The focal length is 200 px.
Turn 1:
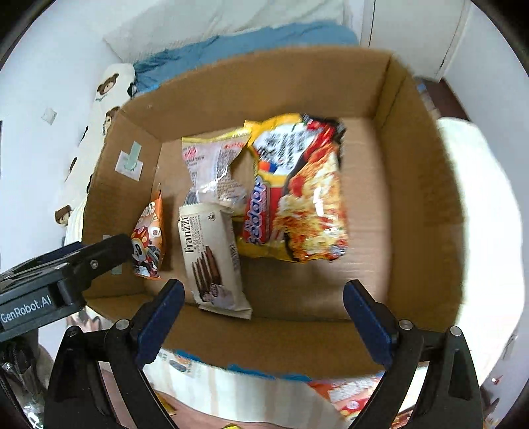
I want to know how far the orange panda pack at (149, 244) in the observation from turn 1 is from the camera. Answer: That's 21.8 cm.
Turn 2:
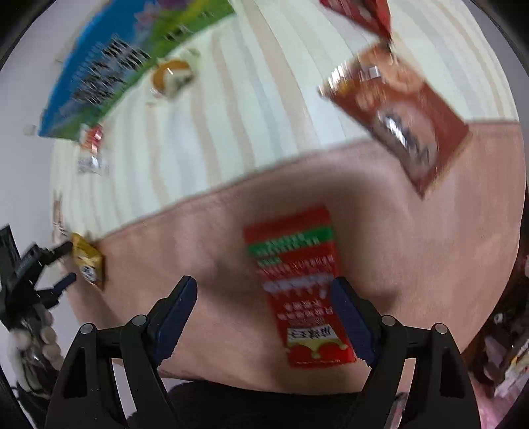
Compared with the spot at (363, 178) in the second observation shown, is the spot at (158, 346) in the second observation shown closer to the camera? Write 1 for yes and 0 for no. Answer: 1
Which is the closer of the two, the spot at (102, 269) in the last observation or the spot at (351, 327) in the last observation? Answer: It looks like the spot at (351, 327) in the last observation is nearer.
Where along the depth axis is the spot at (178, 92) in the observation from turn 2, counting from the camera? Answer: Estimated at 15.3 cm.
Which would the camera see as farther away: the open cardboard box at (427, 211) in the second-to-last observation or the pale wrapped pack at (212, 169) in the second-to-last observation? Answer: The pale wrapped pack, it's more distant.
